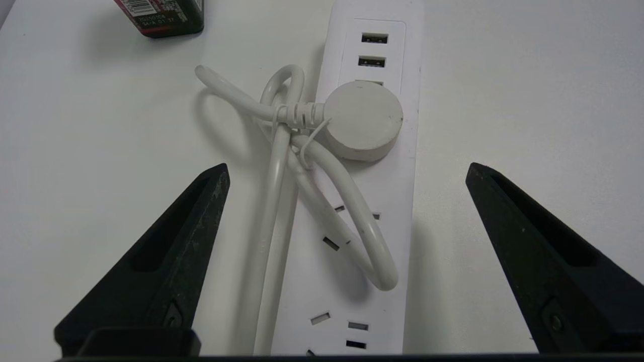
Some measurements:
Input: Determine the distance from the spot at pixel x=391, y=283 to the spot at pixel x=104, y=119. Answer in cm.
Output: I'd say 20.0cm.
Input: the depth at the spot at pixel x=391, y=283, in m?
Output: It's about 0.107m away.
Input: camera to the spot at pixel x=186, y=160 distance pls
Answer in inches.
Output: It's 7.4in away.
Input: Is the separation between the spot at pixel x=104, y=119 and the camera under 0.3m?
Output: Yes
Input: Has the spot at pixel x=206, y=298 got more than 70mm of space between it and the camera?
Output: Yes
